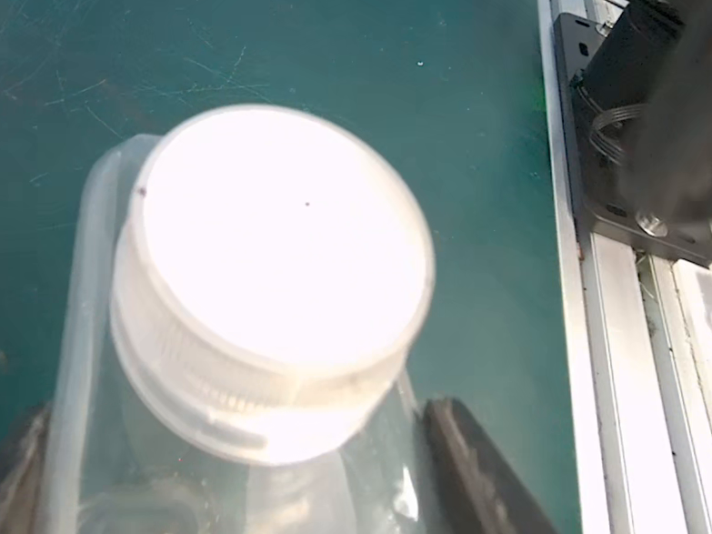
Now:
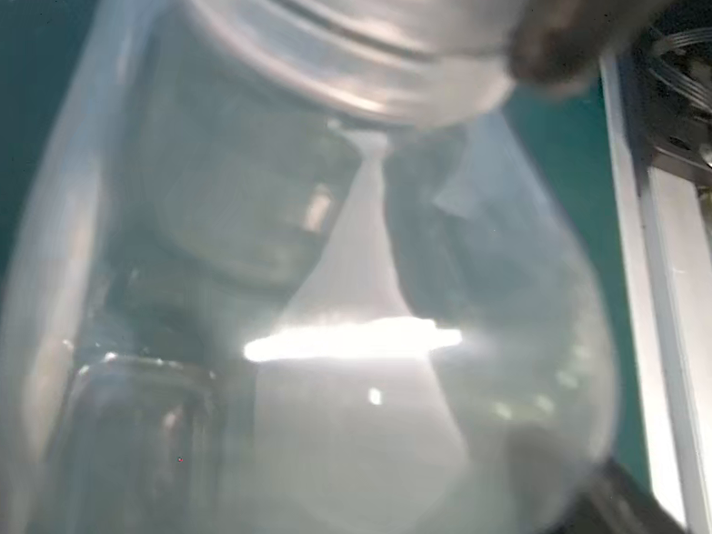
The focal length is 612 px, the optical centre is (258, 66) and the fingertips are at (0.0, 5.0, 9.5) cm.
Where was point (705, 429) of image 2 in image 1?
[633, 478]
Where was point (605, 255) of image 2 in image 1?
[545, 317]
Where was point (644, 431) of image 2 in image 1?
[577, 483]
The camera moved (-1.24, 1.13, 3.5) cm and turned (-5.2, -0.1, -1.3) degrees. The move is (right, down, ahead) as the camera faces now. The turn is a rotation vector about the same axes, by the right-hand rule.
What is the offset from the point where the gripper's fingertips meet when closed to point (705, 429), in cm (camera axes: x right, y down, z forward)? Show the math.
Match in image 1: (633, 478)
Lens distortion: small
Without the rotation = (633, 478) rotated by (5.2, 0.1, 1.3) degrees = (606, 410)
Disparity in x = 606 - 705 = -99 px
Pixels from centre = 606 - 258 = 348 px
Depth = (focal length * move right - pixels from centre * move ahead) / disparity = (612 * (-1.24) - 348 * 3.5) / (-99) = (-758.88 - 1218) / (-99) = -1976.88 / (-99) = 20.0 cm
Right of the camera ≈ 14.7 cm
Down from the camera ≈ 11.1 cm
From the fingertips = (right, down, depth) - fingertips = (14.7, 11.1, 20.0) - (0.0, 5.0, 9.5) = (14.7, 6.1, 10.5) cm
Between the fingers? no
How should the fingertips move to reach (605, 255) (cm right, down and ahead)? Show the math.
Match in image 1: (545, 317)
Lens distortion: small
Without the rotation = (545, 317) rotated by (5.2, 0.1, 1.3) degrees = (532, 261)
Disparity in x = 532 - 605 = -73 px
Pixels from centre = 532 - 258 = 274 px
Depth = (focal length * move right - pixels from centre * move ahead) / disparity = (612 * (-1.24) - 274 * 3.5) / (-73) = (-758.88 - 959) / (-73) = -1717.88 / (-73) = 23.5 cm
Right of the camera ≈ 13.3 cm
Down from the camera ≈ 6.7 cm
From the fingertips = (right, down, depth) - fingertips = (13.3, 6.7, 23.5) - (0.0, 5.0, 9.5) = (13.3, 1.7, 14.0) cm
Between the fingers? no
